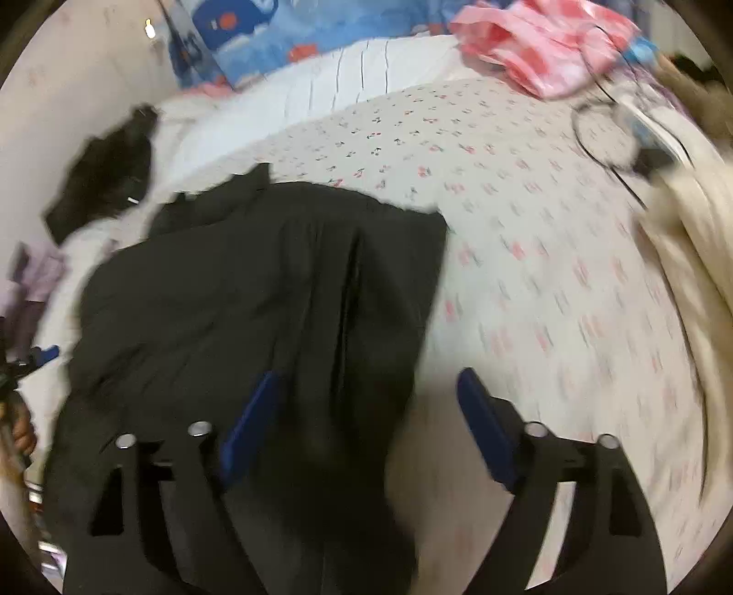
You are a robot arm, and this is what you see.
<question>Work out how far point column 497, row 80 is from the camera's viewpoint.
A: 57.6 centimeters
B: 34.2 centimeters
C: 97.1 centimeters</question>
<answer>B</answer>
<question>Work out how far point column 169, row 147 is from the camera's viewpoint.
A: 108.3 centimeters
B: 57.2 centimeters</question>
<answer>B</answer>
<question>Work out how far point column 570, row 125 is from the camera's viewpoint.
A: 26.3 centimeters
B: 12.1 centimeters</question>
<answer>A</answer>
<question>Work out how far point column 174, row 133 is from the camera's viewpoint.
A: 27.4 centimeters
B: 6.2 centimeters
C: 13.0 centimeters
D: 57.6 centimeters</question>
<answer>D</answer>
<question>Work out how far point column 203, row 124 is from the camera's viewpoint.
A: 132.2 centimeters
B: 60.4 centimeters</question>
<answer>B</answer>
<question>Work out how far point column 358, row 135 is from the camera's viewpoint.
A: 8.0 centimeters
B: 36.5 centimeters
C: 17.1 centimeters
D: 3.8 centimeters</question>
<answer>B</answer>
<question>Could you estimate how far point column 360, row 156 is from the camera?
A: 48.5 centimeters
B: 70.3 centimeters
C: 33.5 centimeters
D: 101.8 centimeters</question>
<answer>C</answer>
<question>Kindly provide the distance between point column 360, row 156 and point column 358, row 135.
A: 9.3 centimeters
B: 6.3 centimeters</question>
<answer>B</answer>
